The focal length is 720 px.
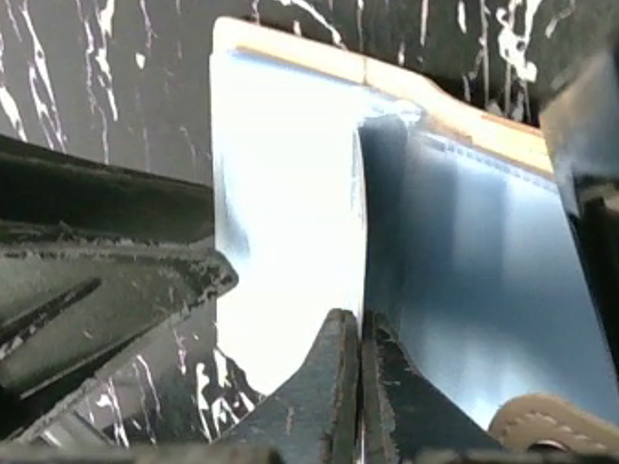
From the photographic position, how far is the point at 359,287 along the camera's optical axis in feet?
0.562

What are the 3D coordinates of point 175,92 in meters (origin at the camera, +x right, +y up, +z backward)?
(-0.043, 0.045, -0.238)

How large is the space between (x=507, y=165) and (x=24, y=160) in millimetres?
139

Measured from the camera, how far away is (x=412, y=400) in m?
0.095

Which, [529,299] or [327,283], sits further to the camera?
[327,283]

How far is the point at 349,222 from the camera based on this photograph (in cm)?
17.2

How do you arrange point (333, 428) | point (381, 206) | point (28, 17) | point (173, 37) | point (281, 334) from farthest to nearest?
1. point (28, 17)
2. point (173, 37)
3. point (281, 334)
4. point (381, 206)
5. point (333, 428)

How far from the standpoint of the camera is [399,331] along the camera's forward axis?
0.564 ft

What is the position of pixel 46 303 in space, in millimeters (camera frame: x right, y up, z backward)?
(-66, -18, -188)

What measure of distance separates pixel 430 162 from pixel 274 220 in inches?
2.23

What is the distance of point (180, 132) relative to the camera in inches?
9.49

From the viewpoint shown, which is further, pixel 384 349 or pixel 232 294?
pixel 232 294

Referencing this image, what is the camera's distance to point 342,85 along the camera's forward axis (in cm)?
16.6

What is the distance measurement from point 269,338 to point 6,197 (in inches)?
3.34

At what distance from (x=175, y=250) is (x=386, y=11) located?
0.269 ft

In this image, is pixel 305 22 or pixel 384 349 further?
pixel 305 22

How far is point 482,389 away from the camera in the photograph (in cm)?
15.6

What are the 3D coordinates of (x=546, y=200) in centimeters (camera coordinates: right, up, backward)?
(4.3, 0.6, -12.8)

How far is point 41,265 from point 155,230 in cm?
4.7

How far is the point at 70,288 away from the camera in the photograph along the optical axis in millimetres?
187

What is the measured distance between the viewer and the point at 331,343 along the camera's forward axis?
0.123 m

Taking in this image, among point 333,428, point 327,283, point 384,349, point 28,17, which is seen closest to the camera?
point 333,428

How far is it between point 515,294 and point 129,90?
173 millimetres
